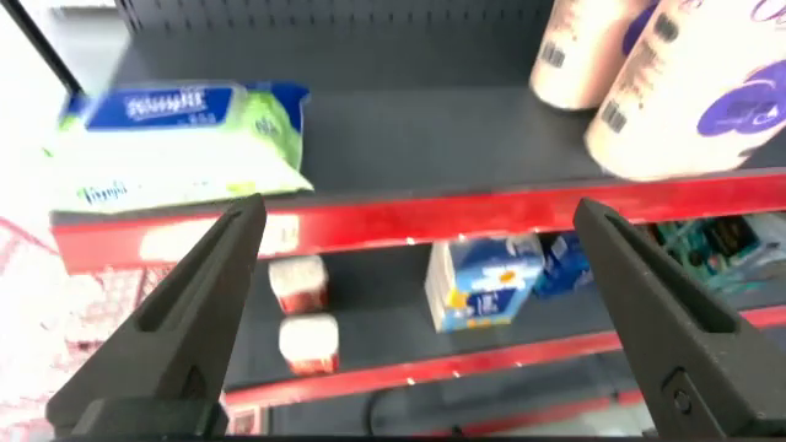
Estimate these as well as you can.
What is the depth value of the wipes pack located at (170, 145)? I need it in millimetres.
280
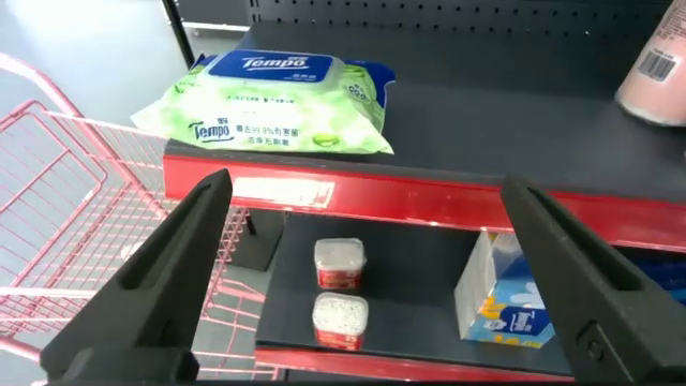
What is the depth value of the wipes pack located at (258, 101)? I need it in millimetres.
272
